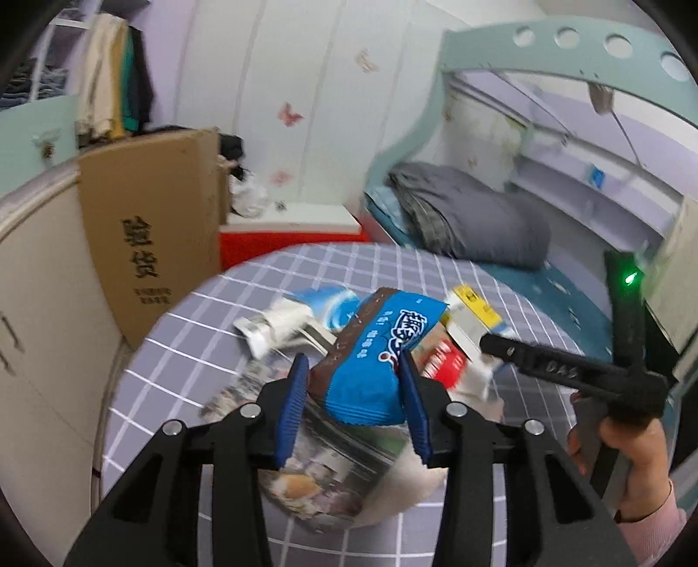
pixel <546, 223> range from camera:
46.5 inches.
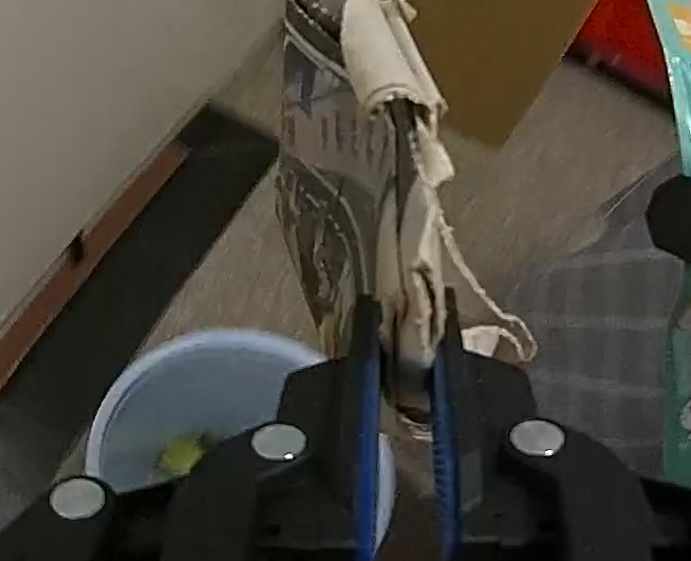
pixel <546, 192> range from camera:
44.3 inches.
